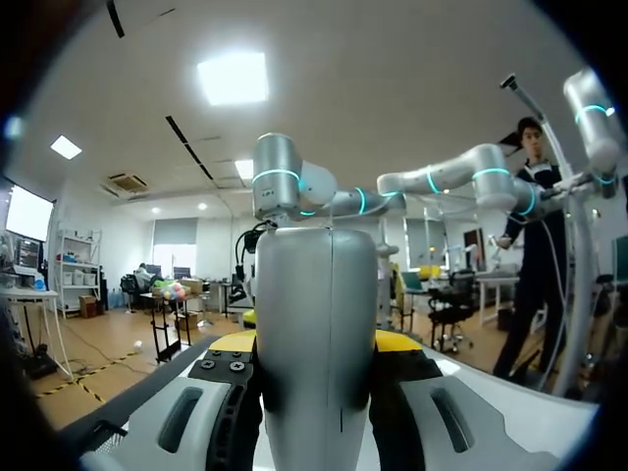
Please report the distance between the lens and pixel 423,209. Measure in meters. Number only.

4.75

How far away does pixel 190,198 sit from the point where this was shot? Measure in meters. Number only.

3.67

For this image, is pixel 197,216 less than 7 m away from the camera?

Yes

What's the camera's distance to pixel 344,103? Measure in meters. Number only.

1.79

